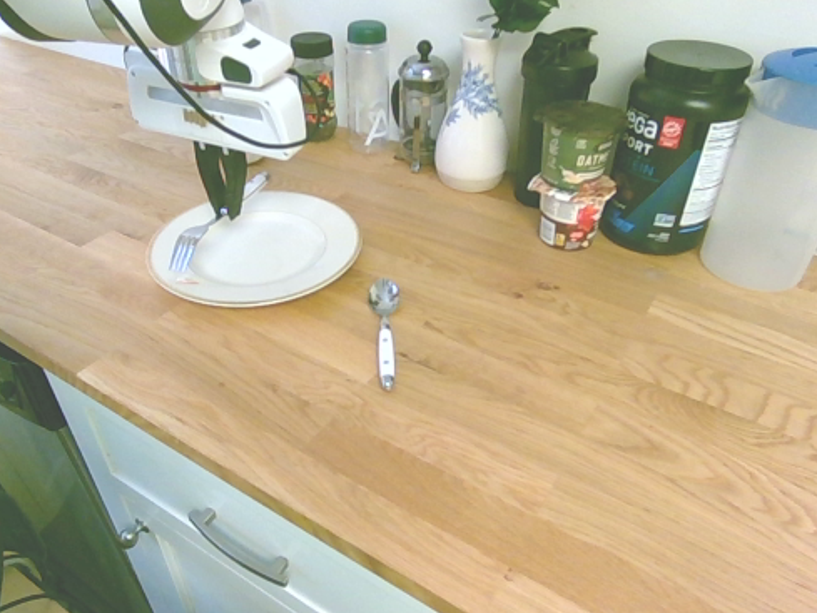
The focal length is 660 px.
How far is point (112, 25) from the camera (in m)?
0.514
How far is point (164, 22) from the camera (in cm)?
50.9
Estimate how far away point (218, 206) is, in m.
0.756
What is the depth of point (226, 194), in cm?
74.0
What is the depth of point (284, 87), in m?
0.638
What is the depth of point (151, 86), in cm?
68.4
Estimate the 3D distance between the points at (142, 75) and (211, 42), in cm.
11.4
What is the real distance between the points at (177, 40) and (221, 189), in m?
0.227
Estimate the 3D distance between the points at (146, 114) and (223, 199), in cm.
11.9
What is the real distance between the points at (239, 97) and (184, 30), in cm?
11.8
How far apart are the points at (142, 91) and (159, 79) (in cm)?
3.1
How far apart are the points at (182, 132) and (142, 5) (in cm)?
21.4
